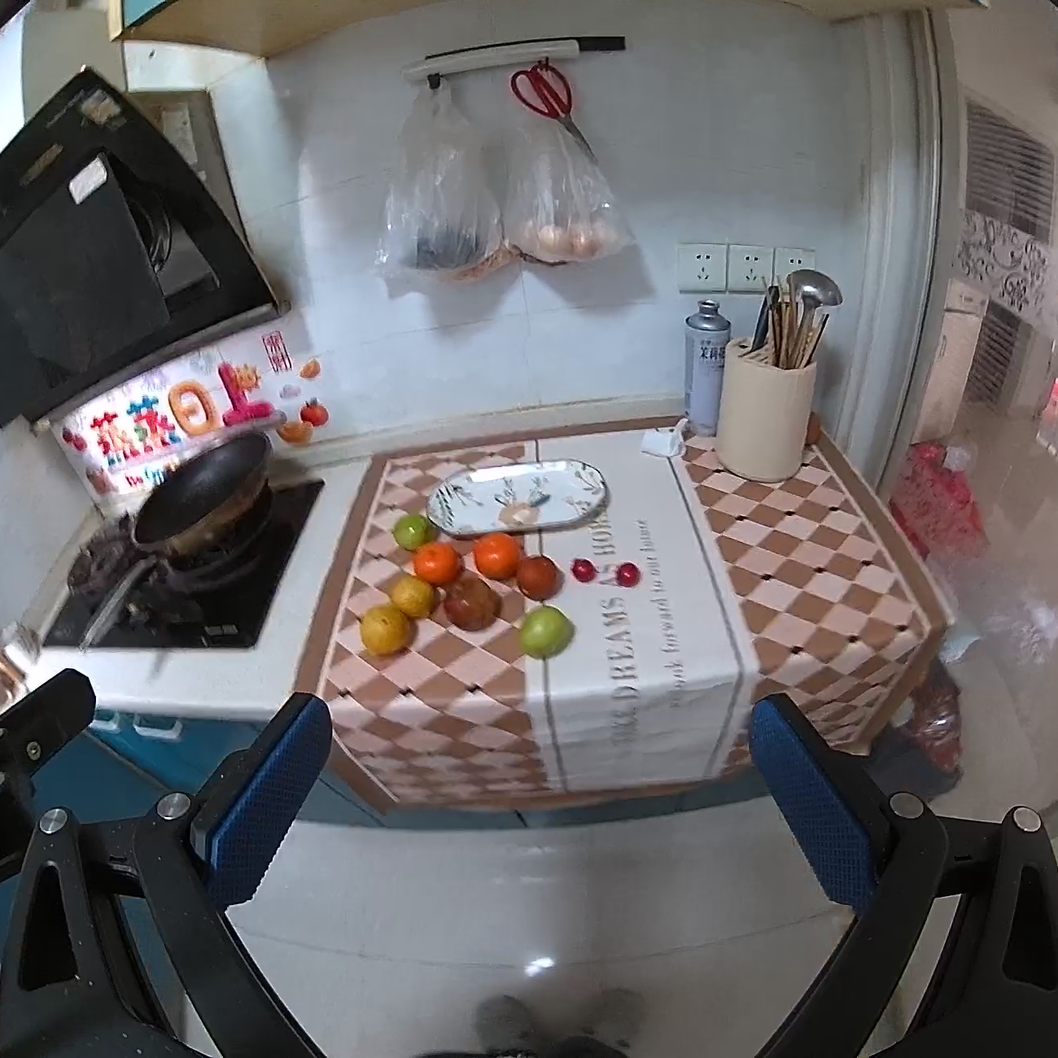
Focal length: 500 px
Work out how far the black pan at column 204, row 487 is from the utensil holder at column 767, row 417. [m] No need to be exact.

1.00 metres

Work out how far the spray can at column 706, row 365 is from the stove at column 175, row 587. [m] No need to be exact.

1.02 metres

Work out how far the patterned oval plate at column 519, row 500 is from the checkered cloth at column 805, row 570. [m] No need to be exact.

0.44 metres

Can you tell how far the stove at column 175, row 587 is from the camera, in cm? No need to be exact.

75 centimetres

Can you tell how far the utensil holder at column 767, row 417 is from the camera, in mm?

682 millimetres

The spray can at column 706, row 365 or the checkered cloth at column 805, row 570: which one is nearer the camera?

the checkered cloth

